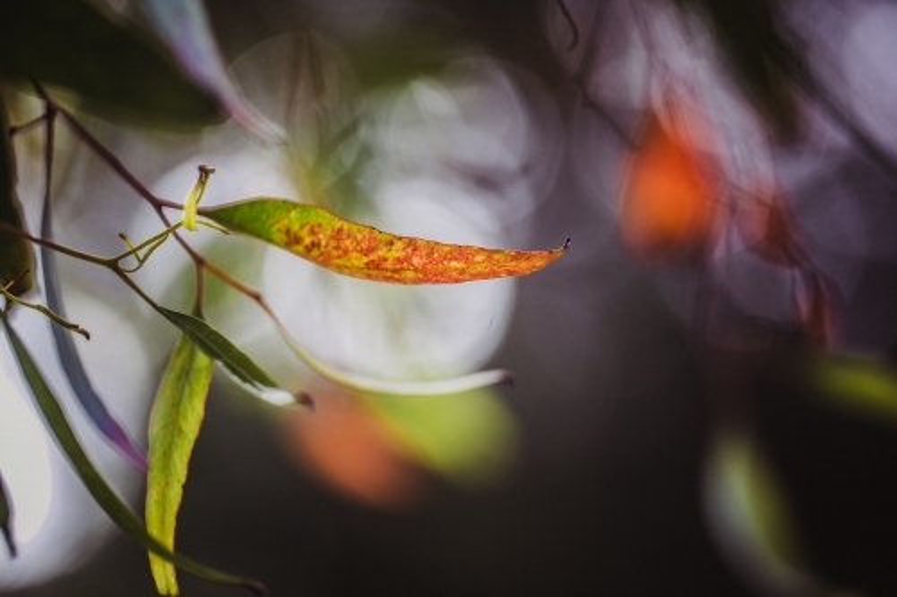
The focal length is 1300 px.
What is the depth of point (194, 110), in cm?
38.4
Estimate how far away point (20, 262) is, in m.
0.369
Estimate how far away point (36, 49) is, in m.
0.369
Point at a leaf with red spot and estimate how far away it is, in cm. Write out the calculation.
Position in the image: (370, 244)
Opposite edges: (201, 212), (560, 255)
Apparent size = √((560 − 201)² + (255 − 212)²) = 362 px
Real size ≈ 9.5 cm
Distance = focal length × real size / apparent size = 1300 × 9.5 / 362 = 34.1 cm
